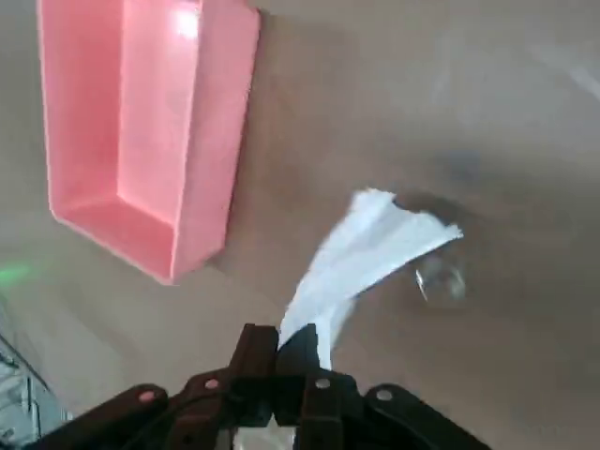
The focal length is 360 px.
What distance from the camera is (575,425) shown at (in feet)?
1.14

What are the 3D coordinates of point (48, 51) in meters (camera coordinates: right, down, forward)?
(-0.296, -0.207, 0.418)

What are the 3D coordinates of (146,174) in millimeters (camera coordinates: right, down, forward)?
(-232, -80, 538)

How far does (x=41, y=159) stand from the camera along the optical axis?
67.0 centimetres

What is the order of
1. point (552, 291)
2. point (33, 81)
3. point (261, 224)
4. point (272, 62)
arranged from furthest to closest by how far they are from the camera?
point (33, 81) > point (261, 224) > point (272, 62) > point (552, 291)

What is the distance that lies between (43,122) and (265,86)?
1.555 ft

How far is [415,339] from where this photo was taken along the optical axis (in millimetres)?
404

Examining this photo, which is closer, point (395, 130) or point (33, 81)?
point (395, 130)

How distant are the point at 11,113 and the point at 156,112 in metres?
0.39

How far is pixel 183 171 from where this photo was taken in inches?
13.97

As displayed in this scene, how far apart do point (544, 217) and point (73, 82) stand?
55.0cm

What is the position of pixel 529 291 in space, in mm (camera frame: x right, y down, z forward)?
(212, 58, 337)

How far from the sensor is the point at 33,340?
87.6 centimetres

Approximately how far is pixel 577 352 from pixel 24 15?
87.9 cm

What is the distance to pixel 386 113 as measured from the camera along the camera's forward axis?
0.36m

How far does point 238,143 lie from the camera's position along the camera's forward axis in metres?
0.42

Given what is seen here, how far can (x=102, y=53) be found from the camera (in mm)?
469

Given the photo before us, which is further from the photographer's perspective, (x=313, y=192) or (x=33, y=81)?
(x=33, y=81)

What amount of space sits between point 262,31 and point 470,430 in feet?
1.64

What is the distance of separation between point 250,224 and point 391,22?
27.6 cm

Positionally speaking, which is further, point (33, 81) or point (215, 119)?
point (33, 81)

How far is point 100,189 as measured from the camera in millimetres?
548

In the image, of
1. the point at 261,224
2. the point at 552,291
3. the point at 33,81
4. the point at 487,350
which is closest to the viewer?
the point at 552,291
